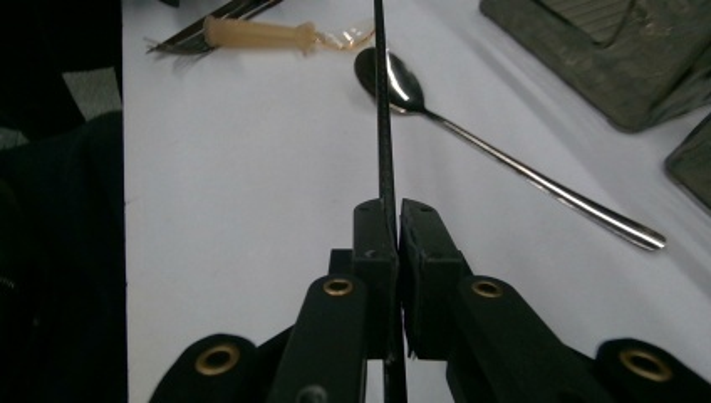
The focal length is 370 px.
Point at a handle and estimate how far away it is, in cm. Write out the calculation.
Location: (230, 32)
Edge pixels: (204, 32), (315, 38)
Apparent size = sqrt((315 - 204)^2 + (38 - 32)^2) = 111 px
Real size ≈ 8.0 cm
Depth = focal length * real size / apparent size = 370 * 8.0 / 111 = 26.7 cm
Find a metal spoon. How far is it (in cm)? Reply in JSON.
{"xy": [406, 89], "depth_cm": 21.3}
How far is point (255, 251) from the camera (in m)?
0.176
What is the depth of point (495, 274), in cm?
15.7
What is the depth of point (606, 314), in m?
0.144
